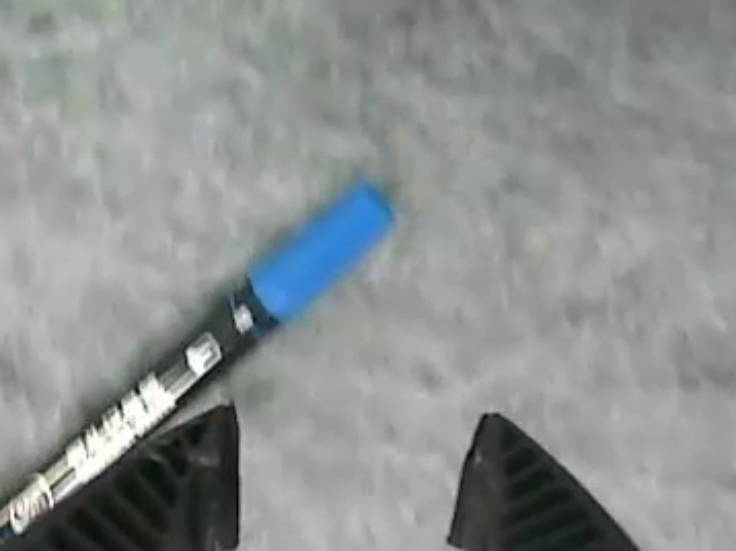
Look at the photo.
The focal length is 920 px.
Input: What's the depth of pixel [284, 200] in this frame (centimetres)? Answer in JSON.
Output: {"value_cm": 15.9}
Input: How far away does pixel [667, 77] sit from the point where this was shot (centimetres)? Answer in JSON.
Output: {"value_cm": 15.3}
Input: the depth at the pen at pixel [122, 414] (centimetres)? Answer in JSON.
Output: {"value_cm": 17.1}
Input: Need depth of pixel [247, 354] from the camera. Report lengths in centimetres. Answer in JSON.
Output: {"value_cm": 16.4}
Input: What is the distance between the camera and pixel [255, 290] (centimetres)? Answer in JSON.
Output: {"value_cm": 15.6}
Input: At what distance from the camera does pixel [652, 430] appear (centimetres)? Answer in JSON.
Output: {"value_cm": 17.3}
